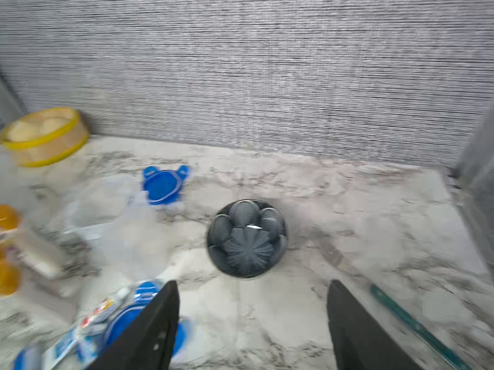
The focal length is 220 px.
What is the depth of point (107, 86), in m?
0.552
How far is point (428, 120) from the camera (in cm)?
38.8
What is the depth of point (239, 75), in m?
0.442
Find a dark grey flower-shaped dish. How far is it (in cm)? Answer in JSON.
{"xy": [247, 242], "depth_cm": 35.6}
